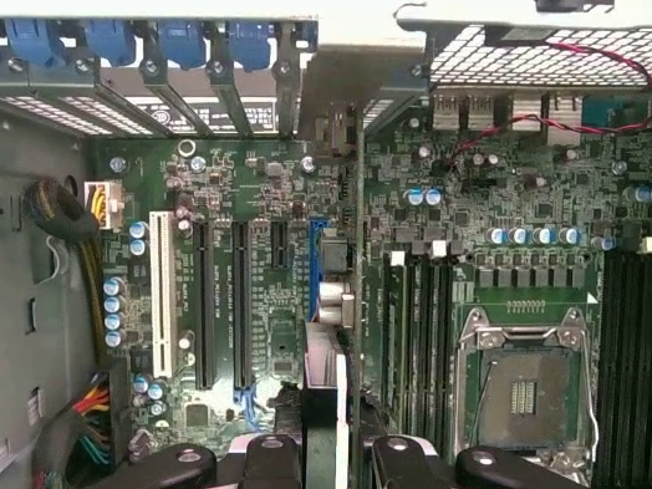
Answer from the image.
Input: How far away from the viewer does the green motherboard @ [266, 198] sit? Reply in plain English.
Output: The estimated depth of the green motherboard @ [266, 198] from the camera is 0.261 m.
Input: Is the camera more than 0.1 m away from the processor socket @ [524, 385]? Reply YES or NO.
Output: YES
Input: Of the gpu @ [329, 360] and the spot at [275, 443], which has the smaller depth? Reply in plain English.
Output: Of the gpu @ [329, 360] and the spot at [275, 443], the one in front from the camera's view is the spot at [275, 443].
